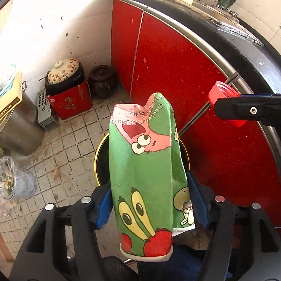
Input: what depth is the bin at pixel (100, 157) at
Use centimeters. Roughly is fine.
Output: About 33 centimeters
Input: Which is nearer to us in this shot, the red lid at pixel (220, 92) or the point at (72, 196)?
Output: The red lid at pixel (220, 92)
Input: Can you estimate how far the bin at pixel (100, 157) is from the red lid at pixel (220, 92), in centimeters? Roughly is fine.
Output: About 30 centimeters
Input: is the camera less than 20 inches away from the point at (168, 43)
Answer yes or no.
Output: Yes
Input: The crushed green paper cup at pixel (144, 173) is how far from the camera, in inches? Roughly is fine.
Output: About 4 inches
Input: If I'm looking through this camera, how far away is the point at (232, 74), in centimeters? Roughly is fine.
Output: About 18 centimeters
